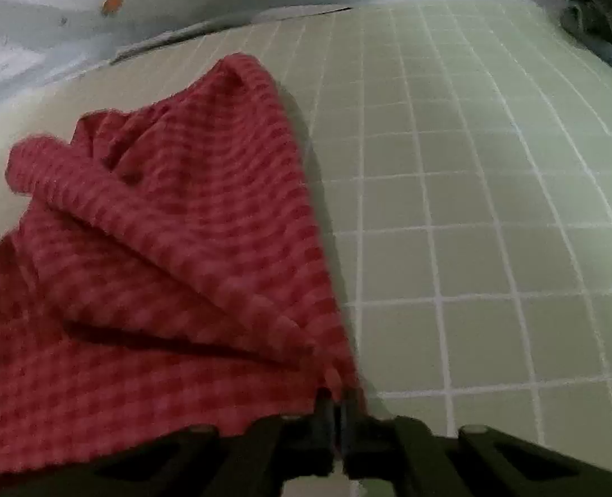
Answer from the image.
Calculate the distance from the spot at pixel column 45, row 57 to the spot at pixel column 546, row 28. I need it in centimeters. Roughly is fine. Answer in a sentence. distance from the spot at pixel column 45, row 57 to the spot at pixel column 546, row 28 is roughly 81 centimeters
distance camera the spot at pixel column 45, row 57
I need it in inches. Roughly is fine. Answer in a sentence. The spot at pixel column 45, row 57 is at a depth of 24 inches.
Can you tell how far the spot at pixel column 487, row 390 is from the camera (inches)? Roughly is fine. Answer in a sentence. The spot at pixel column 487, row 390 lies at roughly 6 inches from the camera.
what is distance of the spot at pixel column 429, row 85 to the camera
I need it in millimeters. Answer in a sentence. The camera is separated from the spot at pixel column 429, row 85 by 330 millimeters.
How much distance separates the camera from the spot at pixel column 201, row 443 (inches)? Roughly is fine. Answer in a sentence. The spot at pixel column 201, row 443 lies at roughly 3 inches from the camera.
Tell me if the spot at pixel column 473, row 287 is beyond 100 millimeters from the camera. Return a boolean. true
